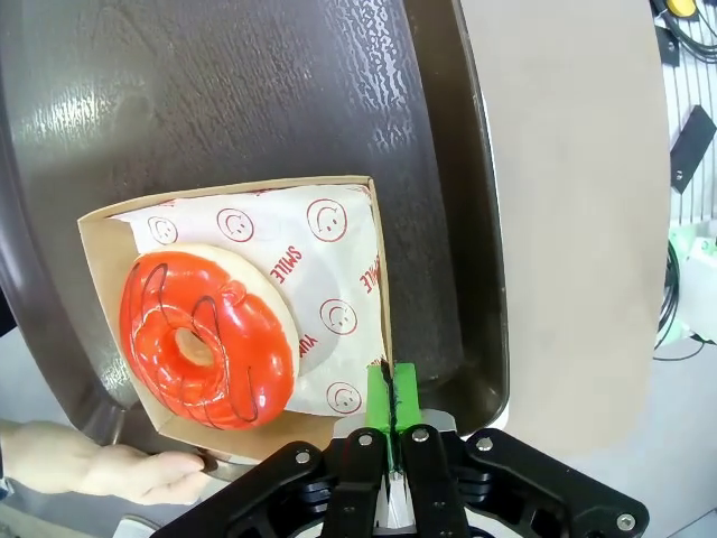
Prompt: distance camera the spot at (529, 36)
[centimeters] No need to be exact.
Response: Looks like 34 centimeters.

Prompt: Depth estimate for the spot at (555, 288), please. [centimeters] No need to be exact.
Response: The depth is 44 centimeters.

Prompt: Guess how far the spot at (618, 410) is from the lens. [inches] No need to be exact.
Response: The depth is 20 inches.

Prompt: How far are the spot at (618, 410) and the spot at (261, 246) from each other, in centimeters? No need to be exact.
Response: Somewhere around 61 centimeters.

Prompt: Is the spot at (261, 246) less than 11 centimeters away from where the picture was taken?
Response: no

